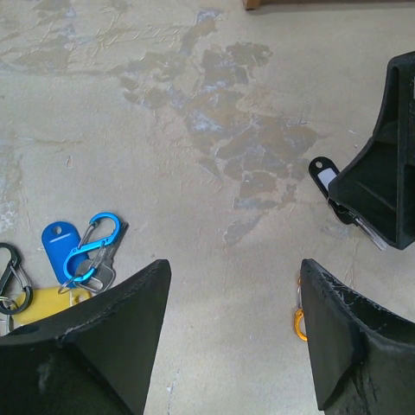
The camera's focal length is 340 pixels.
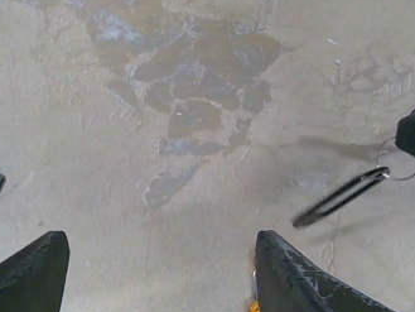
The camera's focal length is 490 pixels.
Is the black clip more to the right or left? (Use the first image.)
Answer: left
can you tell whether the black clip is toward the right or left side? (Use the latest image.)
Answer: right
